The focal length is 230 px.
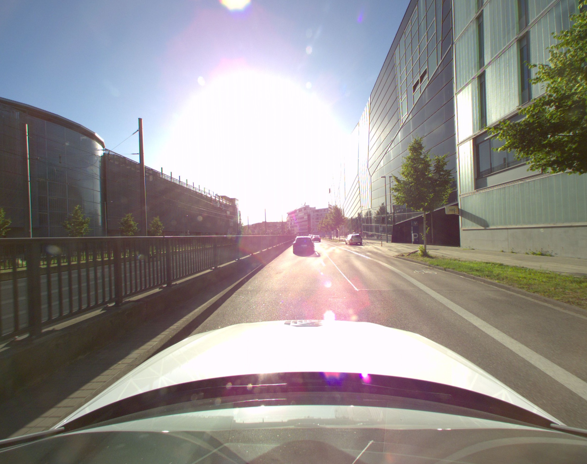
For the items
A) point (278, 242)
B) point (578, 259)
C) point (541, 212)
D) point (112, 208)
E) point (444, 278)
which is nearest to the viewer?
point (444, 278)

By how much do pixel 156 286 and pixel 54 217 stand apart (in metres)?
56.5

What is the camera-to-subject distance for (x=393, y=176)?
44.6 feet

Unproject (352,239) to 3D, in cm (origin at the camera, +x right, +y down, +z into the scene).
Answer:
(812, 96, 3104)

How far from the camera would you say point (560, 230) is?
31.7 feet

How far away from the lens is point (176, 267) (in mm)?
4998

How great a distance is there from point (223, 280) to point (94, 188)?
6138cm

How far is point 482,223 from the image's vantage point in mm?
14058

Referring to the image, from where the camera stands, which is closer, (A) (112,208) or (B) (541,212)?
(B) (541,212)

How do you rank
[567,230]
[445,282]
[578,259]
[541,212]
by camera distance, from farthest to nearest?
1. [541,212]
2. [567,230]
3. [578,259]
4. [445,282]

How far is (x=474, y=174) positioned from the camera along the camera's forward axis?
48.3ft

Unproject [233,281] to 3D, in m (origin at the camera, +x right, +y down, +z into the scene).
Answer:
(-1.76, 1.44, 6.85)

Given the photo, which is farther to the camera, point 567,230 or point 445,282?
point 567,230

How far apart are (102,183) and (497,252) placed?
7148 centimetres

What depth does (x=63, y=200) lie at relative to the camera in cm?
4449

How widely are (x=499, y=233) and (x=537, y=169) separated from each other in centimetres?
972

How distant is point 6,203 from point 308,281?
57142 millimetres

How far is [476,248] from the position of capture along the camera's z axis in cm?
1457

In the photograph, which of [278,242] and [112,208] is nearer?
[278,242]

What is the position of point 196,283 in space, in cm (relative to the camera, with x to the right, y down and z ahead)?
(-229, 121, 551)

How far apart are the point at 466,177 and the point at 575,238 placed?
7486 mm

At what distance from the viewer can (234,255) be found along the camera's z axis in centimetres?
903

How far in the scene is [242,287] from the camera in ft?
21.8
